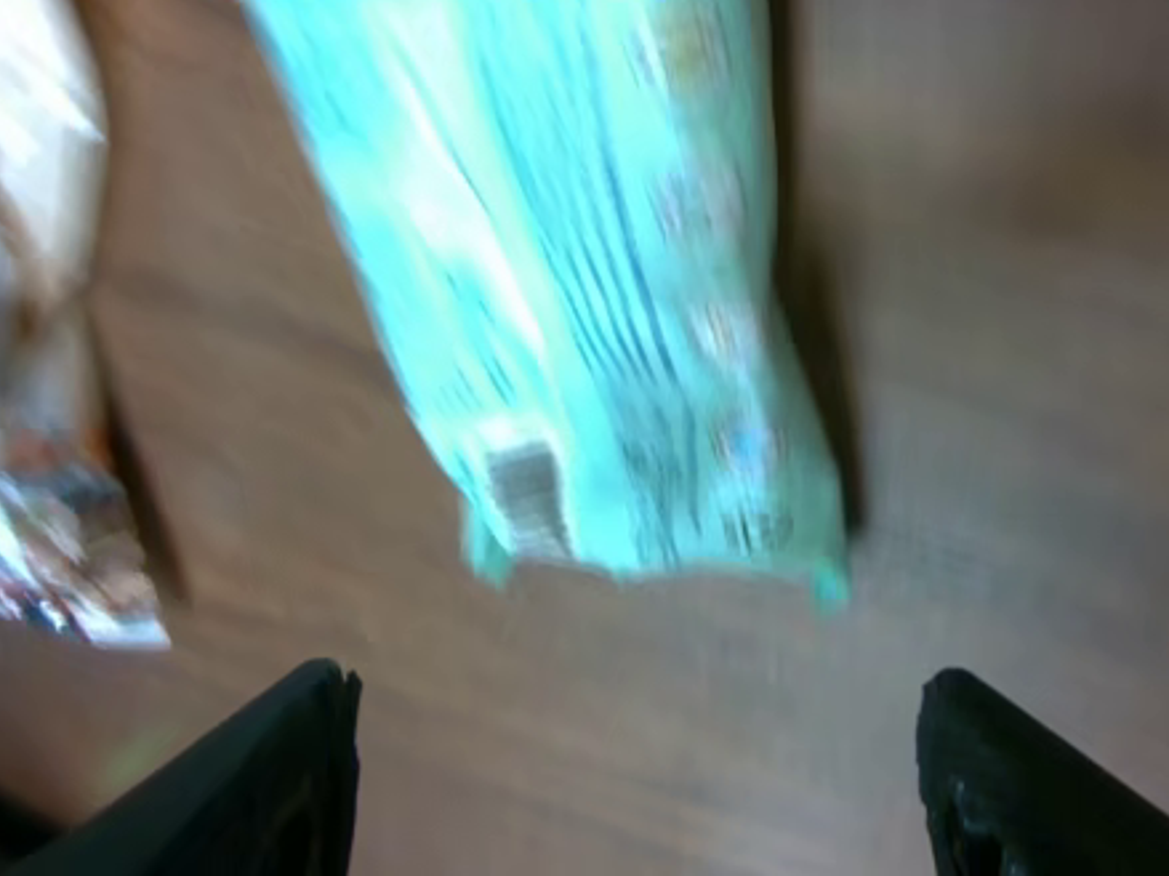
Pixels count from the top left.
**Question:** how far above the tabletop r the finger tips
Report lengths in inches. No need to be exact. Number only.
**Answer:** 3

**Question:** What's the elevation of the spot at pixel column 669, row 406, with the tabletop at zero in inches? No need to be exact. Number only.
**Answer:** 1

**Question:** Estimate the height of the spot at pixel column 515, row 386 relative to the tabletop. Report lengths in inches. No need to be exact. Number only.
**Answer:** 1

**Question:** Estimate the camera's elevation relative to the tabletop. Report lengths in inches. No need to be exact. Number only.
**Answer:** 5

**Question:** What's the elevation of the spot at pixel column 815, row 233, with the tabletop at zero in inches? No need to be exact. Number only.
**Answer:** 0

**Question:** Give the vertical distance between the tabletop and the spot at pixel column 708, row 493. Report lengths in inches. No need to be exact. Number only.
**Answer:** 1

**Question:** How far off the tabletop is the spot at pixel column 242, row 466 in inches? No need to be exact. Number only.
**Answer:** 0

